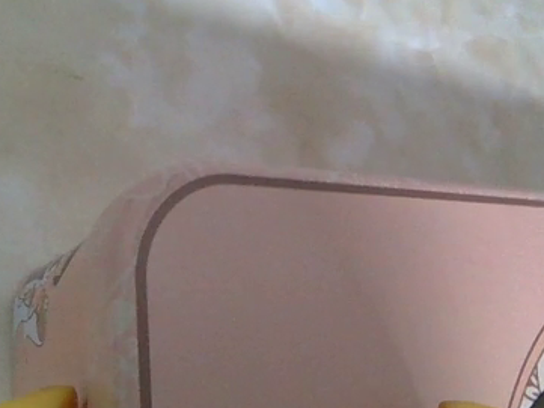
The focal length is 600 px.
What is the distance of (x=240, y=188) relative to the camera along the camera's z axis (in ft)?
0.28

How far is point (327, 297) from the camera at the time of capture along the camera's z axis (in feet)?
0.29

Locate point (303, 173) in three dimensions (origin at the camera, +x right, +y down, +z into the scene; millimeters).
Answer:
(5, -5, 92)

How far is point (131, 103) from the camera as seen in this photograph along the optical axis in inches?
6.79

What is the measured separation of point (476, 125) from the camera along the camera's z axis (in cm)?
26.2

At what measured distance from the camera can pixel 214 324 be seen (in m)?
0.08

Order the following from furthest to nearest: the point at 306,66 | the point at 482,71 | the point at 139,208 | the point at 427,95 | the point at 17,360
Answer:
the point at 482,71 → the point at 427,95 → the point at 306,66 → the point at 17,360 → the point at 139,208

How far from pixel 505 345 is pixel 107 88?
0.405 feet

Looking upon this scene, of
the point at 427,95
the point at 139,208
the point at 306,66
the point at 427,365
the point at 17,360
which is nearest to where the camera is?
the point at 139,208

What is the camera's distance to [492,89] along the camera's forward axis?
0.27 meters

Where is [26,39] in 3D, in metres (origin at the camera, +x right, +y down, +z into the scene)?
(-0.067, -0.045, 0.159)

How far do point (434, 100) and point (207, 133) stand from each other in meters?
0.11

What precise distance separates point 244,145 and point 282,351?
0.381 feet

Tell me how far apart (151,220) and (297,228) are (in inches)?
0.90

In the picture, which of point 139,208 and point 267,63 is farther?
point 267,63

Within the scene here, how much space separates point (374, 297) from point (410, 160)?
14.7 cm

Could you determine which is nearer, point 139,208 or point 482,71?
point 139,208

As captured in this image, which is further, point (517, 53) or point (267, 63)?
point (517, 53)

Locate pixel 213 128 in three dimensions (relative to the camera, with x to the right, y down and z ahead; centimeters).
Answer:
(-1.8, -2.4, 18.6)

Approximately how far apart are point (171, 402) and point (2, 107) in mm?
110

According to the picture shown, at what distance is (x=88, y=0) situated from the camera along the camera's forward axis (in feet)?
0.56

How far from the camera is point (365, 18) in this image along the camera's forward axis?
236mm

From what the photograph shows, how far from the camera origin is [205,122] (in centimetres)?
18.5
